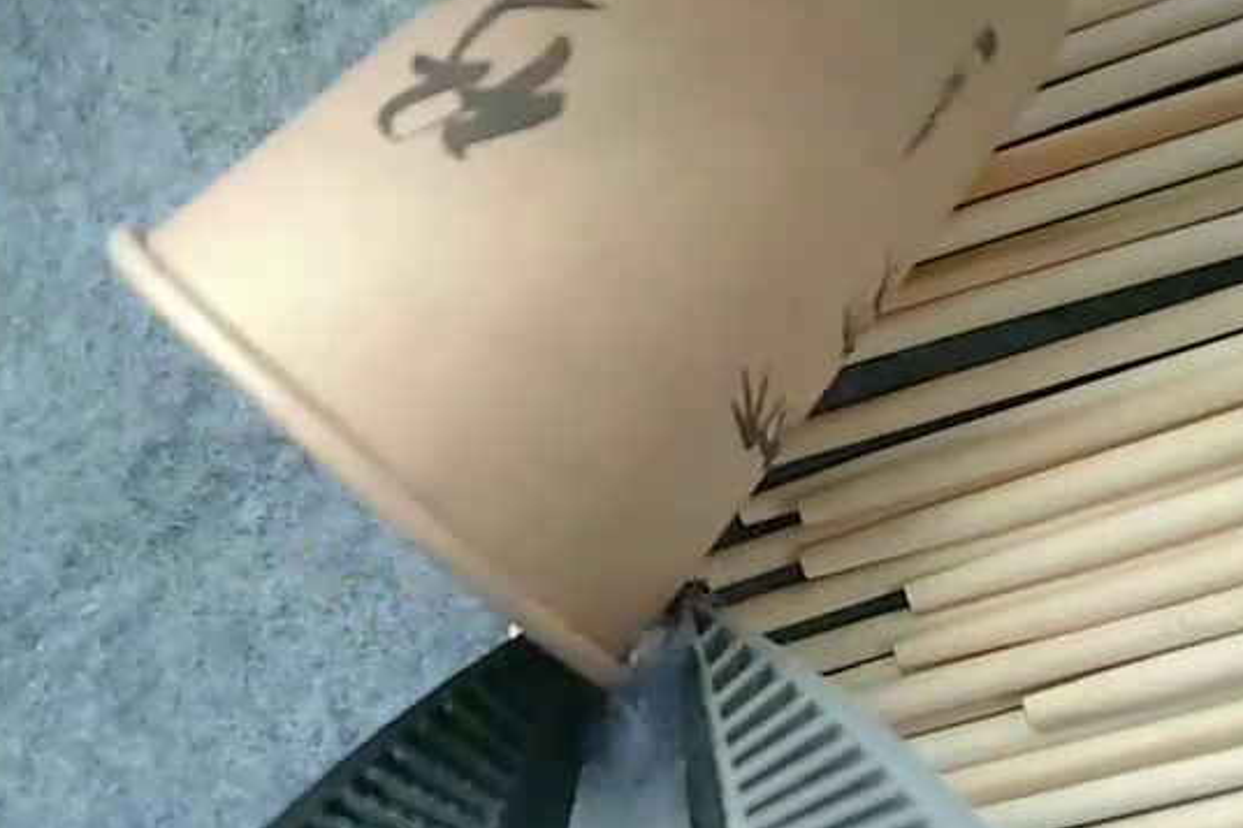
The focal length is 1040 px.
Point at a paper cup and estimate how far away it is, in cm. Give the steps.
Pixel: (594, 256)
Edge pixels: (449, 0), (861, 330)
Size in pixels = √((861 − 449)² + (330 − 0)²) = 528 px
True size ≈ 5.3 cm
Distance = focal length × true size / size in pixels = 1040 × 5.3 / 528 = 10.4 cm
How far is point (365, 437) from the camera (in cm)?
9.0
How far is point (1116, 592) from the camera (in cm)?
14.6
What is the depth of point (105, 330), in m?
0.200
